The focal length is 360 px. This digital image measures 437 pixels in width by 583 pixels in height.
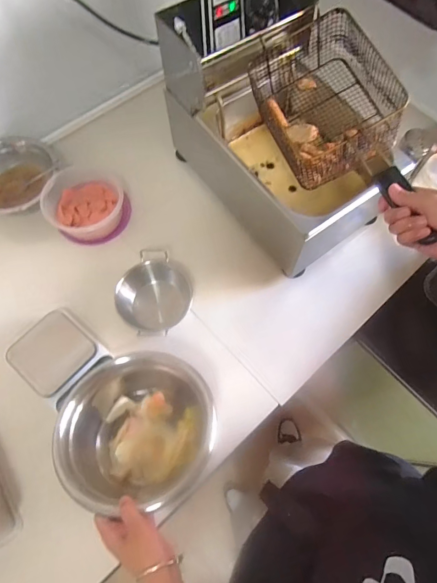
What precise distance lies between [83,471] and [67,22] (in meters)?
0.841

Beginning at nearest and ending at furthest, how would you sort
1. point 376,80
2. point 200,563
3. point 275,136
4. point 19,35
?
point 376,80 → point 275,136 → point 19,35 → point 200,563

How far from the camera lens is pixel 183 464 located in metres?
0.558

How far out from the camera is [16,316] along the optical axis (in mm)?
752

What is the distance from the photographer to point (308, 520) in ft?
1.287

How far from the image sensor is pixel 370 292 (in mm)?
731

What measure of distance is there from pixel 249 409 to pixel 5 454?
1.396ft

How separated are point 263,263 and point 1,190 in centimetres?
58.8

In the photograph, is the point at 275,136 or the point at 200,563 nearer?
the point at 275,136

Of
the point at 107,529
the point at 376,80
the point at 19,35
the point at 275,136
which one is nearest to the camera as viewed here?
the point at 107,529

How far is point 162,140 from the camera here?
0.845 m

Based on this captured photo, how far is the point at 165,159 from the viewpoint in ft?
2.789

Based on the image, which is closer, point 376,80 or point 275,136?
point 376,80

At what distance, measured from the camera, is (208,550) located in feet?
3.909

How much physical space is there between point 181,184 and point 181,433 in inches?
21.62

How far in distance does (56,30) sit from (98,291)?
526 millimetres

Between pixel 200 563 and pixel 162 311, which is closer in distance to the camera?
pixel 162 311

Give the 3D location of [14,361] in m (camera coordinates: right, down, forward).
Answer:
(-0.359, 0.125, 0.648)

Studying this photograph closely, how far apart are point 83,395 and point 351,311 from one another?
51.6cm

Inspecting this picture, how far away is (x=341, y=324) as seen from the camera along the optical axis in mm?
693

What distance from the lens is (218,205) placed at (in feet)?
2.707

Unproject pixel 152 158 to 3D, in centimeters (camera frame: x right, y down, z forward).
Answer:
(-15.0, -30.3, 85.4)

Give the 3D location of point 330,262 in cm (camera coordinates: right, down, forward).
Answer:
(22.8, -5.8, 72.3)
